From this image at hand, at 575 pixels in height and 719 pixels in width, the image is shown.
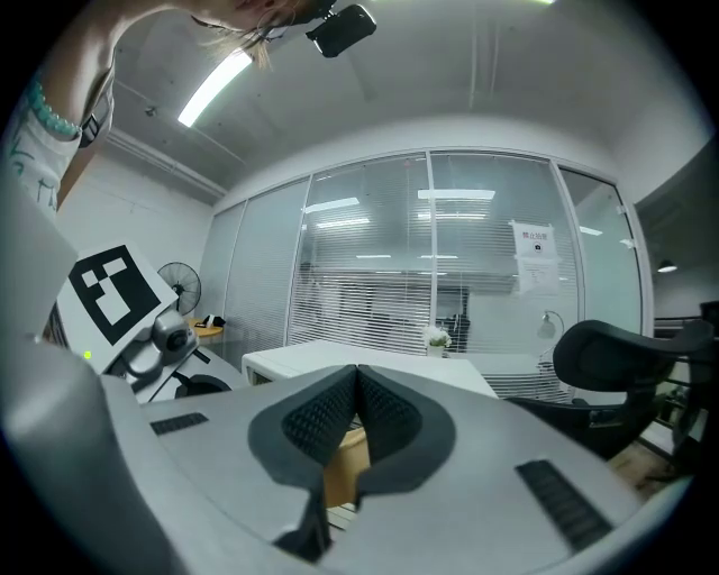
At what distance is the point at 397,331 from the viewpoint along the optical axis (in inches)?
40.18

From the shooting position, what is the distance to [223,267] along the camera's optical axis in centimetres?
184.5

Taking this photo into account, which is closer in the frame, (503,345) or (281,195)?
(503,345)

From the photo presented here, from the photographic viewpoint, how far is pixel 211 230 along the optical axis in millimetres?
2213

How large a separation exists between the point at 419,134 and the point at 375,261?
126.4 cm

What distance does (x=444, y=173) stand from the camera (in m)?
1.06

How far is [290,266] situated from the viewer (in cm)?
140.5

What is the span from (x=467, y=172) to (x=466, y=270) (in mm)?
766

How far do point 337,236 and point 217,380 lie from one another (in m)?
1.27

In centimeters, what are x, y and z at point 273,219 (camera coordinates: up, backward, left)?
(68.0, -160.6, 91.5)

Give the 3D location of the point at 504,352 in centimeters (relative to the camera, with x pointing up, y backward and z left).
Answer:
(-40.3, -78.6, -85.5)

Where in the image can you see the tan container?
(342, 467)

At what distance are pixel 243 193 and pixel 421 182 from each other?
238.7 cm

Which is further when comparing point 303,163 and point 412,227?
point 303,163

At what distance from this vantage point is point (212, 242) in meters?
2.11

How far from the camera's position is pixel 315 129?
168.6 cm

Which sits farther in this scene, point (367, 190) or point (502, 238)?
point (367, 190)

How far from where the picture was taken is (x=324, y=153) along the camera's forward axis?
1526 mm
